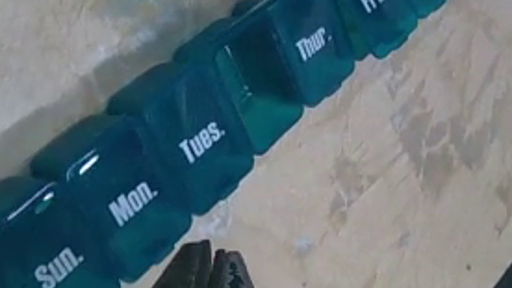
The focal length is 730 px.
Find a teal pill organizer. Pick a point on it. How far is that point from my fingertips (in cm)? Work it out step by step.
Where the fingertips would meet: at (211, 265), depth ≈ 14.8 cm
Teal pill organizer: at (179, 101), depth ≈ 20.1 cm
Forward = object depth - fingertip depth = 20.1 - 14.8 = 5.3 cm
Right of the fingertips ≈ -1.2 cm
Down from the fingertips ≈ -3.7 cm
Distance = √(forward² + right² + down²) = √(5.3² + (-1.2)² + (-3.7)²) = 6.6 cm
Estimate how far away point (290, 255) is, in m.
0.271
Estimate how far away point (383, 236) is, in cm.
31.3
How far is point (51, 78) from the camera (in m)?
0.199
